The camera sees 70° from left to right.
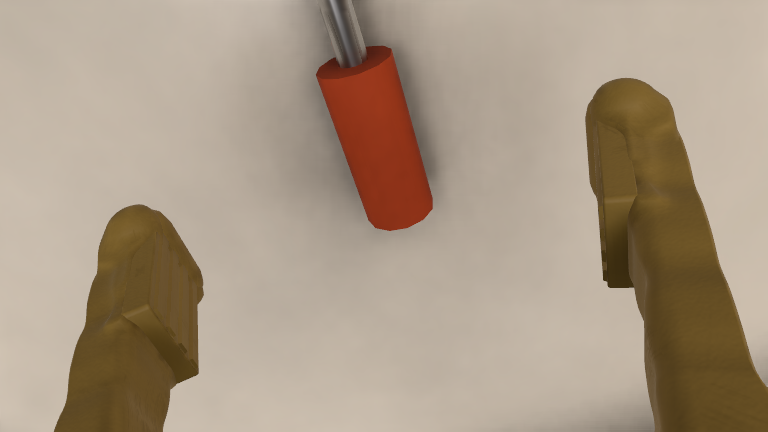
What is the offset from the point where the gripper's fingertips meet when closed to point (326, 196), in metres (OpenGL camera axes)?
(-0.021, 0.002, -0.085)

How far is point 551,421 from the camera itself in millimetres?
308

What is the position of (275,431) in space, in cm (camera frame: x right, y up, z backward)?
(-6.1, -12.2, -30.9)

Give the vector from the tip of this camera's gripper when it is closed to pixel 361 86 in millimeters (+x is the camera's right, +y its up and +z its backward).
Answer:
(-5, 34, -33)

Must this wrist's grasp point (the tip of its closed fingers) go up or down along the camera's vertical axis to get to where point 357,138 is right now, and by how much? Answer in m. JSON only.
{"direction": "up", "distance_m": 0.020}

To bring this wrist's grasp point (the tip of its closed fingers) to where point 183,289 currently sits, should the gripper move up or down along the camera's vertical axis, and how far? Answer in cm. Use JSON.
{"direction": "down", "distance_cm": 2.3}

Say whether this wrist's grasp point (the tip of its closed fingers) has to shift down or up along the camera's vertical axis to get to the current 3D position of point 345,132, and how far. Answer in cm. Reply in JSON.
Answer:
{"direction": "up", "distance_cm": 2.2}

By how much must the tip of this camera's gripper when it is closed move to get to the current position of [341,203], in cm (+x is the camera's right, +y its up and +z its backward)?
(-1.6, -0.1, -8.7)

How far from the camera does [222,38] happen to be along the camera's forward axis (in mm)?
185

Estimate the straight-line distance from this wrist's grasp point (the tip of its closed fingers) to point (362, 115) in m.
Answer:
0.047

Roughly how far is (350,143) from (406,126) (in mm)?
20

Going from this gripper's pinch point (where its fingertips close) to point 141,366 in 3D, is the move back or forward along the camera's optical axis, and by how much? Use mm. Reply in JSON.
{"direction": "back", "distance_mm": 35}

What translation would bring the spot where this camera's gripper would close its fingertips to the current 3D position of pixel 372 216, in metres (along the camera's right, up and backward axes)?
(-0.002, -0.006, -0.065)

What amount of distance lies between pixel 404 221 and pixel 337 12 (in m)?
0.075

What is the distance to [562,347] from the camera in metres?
0.274

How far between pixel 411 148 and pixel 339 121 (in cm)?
2.7

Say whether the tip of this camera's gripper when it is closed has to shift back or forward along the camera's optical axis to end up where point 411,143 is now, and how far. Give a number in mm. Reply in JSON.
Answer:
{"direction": "forward", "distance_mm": 52}

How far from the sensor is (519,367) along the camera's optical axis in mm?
282

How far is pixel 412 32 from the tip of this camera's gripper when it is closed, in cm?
7.6

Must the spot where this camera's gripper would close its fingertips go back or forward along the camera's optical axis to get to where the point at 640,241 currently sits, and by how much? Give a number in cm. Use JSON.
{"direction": "back", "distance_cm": 4.9}
